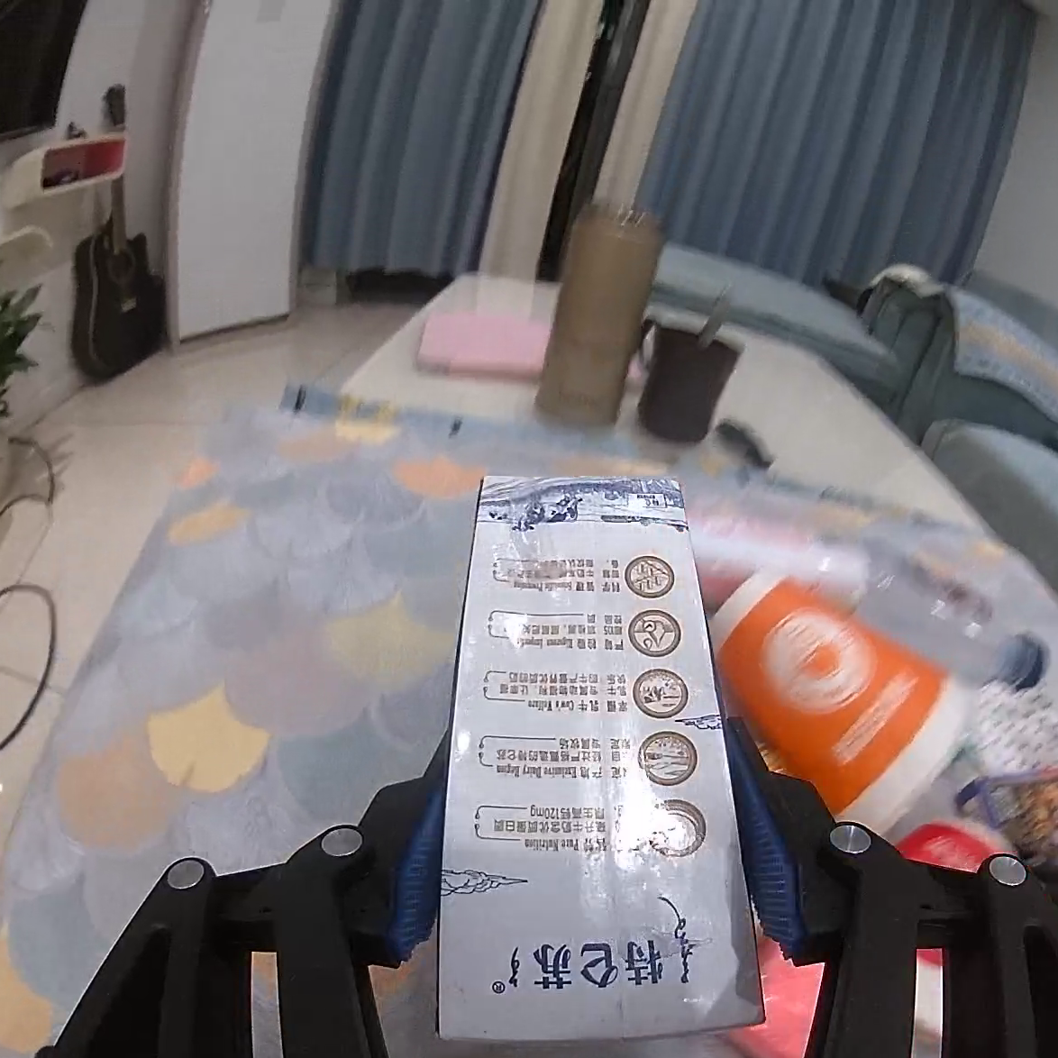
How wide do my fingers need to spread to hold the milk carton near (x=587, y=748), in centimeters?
5.3 centimeters
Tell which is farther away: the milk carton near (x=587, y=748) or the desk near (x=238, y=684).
the desk
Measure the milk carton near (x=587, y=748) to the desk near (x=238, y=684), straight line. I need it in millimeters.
176 millimeters
